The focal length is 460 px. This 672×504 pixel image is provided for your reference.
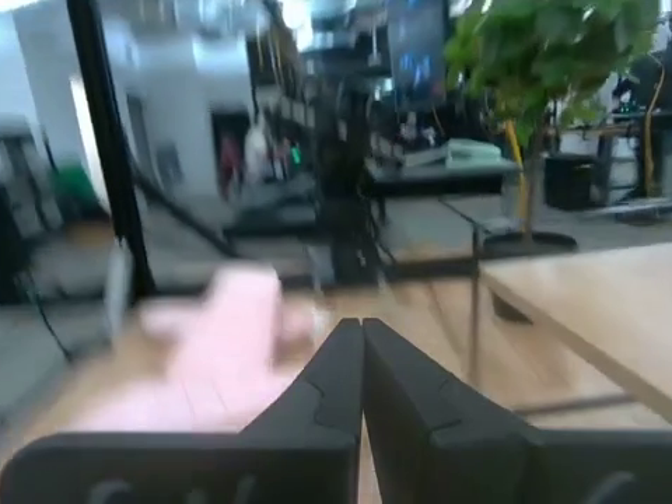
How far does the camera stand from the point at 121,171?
735 millimetres

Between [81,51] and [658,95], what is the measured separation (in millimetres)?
4457

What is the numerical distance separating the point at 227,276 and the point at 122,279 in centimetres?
24.9

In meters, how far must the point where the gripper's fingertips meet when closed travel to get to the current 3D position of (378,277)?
0.678

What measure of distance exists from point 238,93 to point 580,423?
4007mm

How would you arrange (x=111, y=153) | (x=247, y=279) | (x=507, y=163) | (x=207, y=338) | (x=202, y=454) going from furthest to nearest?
(x=507, y=163) > (x=111, y=153) > (x=247, y=279) > (x=207, y=338) > (x=202, y=454)

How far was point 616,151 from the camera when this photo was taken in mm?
3821

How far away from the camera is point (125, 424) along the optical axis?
327 millimetres

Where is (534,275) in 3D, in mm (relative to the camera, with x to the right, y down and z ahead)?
(148, 17, 344)

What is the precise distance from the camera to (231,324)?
0.520m

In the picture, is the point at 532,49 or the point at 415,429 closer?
the point at 415,429

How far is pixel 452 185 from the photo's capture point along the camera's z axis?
1087 millimetres

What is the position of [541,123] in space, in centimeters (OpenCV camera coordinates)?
(23.7, -14.8, 53.3)

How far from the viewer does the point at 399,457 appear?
0.245 ft

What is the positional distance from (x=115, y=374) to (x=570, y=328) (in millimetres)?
510

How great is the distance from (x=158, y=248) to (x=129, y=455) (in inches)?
32.76

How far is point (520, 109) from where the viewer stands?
0.531 meters

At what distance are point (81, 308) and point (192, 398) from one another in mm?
553

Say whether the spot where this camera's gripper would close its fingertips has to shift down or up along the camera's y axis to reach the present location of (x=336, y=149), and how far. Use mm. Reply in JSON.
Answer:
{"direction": "up", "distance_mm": 158}

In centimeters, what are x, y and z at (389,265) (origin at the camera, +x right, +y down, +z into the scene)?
(9.7, 2.4, 83.4)

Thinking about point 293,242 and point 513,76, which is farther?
point 293,242

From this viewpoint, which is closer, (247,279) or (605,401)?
(605,401)

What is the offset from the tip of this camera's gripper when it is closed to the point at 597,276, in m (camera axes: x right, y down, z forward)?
(0.180, -0.001, 0.223)

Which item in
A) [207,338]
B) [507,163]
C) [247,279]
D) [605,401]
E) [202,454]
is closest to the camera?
[202,454]

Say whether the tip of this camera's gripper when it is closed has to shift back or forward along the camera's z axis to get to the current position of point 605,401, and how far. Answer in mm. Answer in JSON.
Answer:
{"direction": "forward", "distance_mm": 313}

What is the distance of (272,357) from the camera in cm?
50.4

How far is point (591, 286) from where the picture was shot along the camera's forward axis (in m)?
0.315
